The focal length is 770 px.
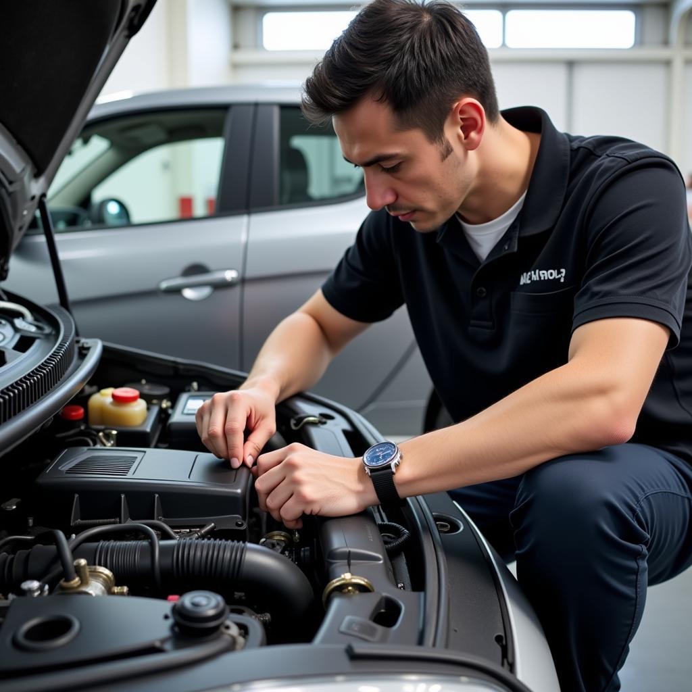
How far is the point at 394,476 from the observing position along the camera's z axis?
40.7 inches

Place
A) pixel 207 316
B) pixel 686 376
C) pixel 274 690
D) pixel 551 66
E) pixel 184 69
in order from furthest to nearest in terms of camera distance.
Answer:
pixel 551 66 > pixel 184 69 > pixel 207 316 > pixel 686 376 > pixel 274 690

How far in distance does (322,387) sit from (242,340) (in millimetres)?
294

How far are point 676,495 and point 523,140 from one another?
670mm

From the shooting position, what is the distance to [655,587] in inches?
81.2

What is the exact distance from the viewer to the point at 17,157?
1322 mm

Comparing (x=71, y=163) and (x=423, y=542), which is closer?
(x=423, y=542)

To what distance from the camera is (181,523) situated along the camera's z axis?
1.06 metres

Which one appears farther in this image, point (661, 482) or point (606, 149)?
point (606, 149)

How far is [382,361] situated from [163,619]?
1.73 m

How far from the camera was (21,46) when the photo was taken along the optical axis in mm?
1169

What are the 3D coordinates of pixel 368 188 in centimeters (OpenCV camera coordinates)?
(4, -26, 128)

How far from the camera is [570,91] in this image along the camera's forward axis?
8.72m

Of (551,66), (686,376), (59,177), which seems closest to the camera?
(686,376)

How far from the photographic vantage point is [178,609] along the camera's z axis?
0.72 metres

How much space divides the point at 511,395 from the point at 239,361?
1.43 m

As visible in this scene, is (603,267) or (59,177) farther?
(59,177)

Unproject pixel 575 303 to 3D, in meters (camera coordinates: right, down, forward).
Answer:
(0.35, -0.07, 1.17)

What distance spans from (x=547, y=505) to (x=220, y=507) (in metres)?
0.44

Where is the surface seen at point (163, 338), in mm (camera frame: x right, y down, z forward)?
(-557, -22, 2350)

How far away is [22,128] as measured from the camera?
1298mm

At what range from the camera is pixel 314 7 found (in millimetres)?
8547

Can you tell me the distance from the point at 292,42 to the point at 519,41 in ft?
8.42
